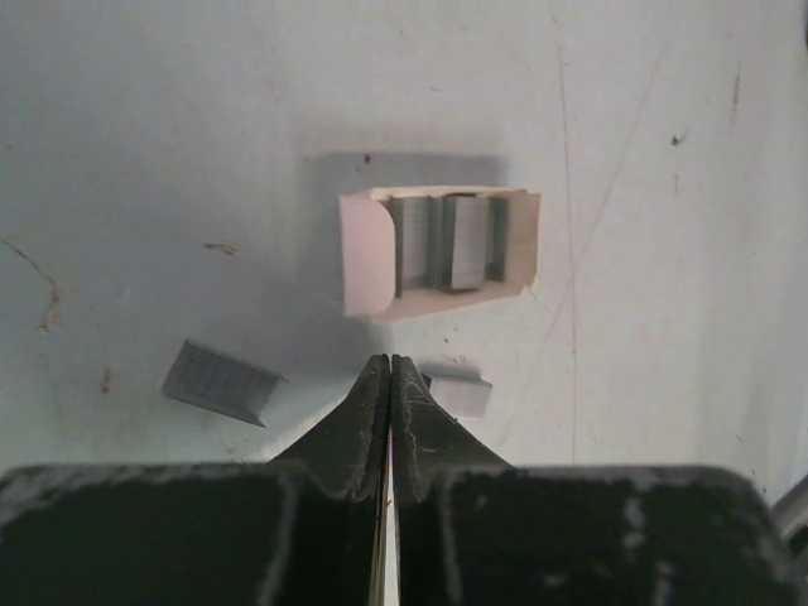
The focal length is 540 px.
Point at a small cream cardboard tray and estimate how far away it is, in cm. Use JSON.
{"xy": [368, 232], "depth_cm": 12.7}
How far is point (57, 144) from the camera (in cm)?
10.2
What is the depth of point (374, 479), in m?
0.070
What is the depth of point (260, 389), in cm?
13.6
